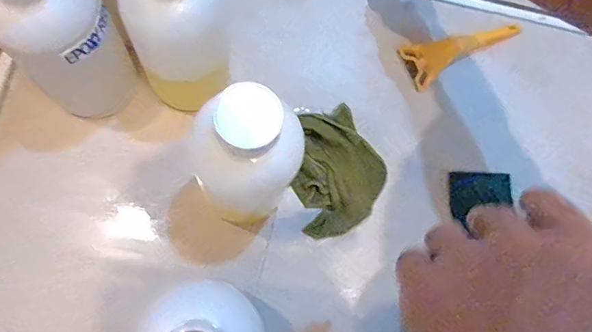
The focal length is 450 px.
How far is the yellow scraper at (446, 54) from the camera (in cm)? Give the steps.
Endpoints: (413, 82), (519, 25)
Actual size ~ 15.1 cm
Apparent size = sqrt((519 - 413)**2 + (82 - 25)**2) = 120 px
Depth = focal length * actual size / apparent size = 450 * 15.1 / 120 = 56.6 cm
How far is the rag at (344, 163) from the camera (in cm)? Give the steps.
Endpoints: (341, 103), (340, 235)
Actual size ~ 15.0 cm
Apparent size = sqrt((341 - 340)**2 + (235 - 103)**2) = 132 px
Depth = focal length * actual size / apparent size = 450 * 15.0 / 132 = 51.1 cm
